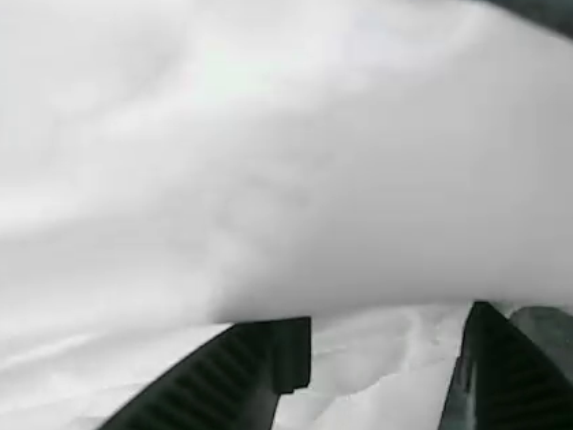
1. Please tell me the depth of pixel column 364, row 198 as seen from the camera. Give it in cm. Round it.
12
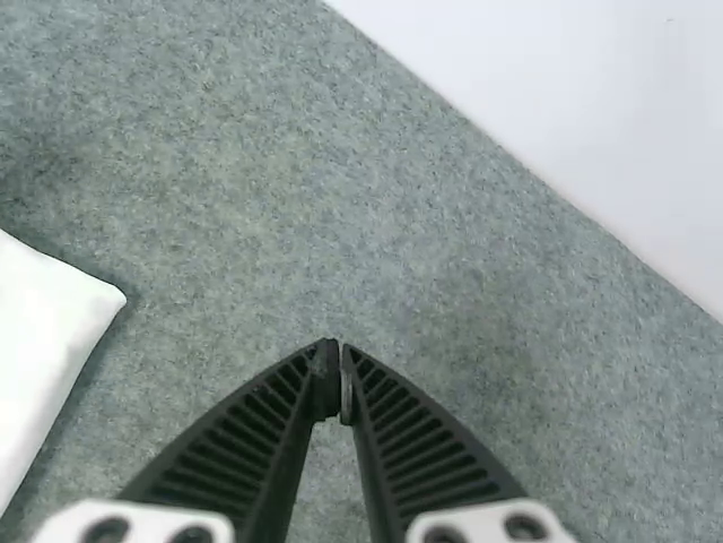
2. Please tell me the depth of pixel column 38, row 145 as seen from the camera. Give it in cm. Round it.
27
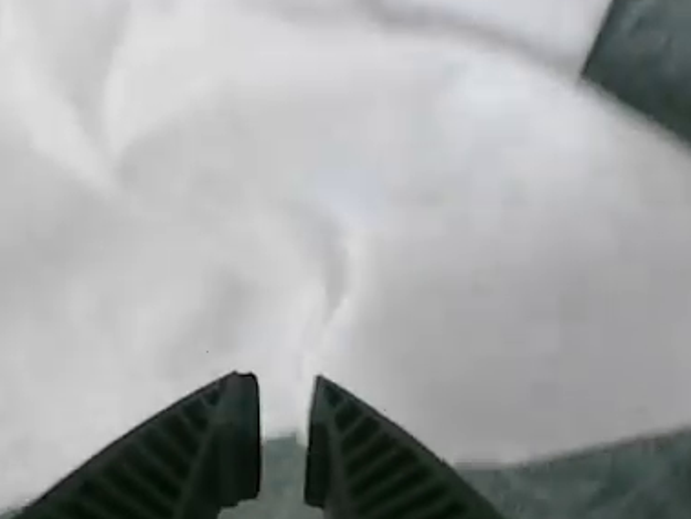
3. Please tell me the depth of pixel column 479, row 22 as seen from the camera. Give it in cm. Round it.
15
